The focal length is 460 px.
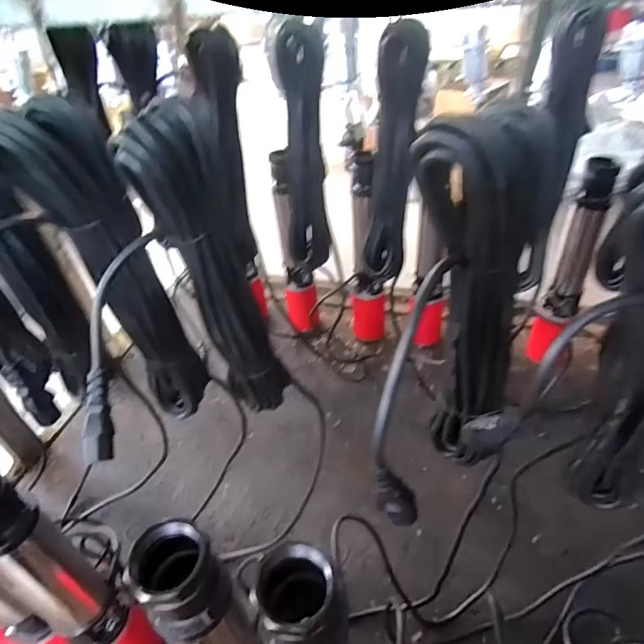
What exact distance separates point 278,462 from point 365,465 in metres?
0.162

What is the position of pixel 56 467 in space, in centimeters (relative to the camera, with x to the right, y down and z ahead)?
(-51.3, 28.1, 89.5)

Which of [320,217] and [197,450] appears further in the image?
[197,450]

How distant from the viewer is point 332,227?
3.198 ft

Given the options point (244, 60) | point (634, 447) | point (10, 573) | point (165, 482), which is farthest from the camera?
point (244, 60)

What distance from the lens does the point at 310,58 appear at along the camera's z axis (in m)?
0.617

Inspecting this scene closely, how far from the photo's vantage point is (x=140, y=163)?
306 mm

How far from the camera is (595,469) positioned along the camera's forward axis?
410mm

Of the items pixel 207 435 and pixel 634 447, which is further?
pixel 207 435

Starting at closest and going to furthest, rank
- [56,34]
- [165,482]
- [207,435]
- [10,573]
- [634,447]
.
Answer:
1. [634,447]
2. [10,573]
3. [56,34]
4. [165,482]
5. [207,435]

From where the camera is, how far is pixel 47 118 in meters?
0.337

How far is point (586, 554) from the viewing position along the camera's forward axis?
0.721 metres

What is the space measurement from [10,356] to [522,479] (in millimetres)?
726

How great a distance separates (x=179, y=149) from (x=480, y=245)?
0.213 meters

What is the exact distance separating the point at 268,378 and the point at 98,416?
0.655ft

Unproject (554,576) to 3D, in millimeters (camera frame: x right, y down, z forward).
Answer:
(358, 391, 714)

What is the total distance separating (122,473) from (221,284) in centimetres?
68.0

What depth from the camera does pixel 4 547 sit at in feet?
1.322

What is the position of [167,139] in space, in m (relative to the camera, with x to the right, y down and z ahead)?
(-0.105, -0.124, 0.316)

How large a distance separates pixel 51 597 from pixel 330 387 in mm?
620

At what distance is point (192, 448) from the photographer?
90.9 cm

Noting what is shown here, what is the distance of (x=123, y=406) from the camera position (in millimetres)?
913

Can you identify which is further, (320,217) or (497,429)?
(320,217)
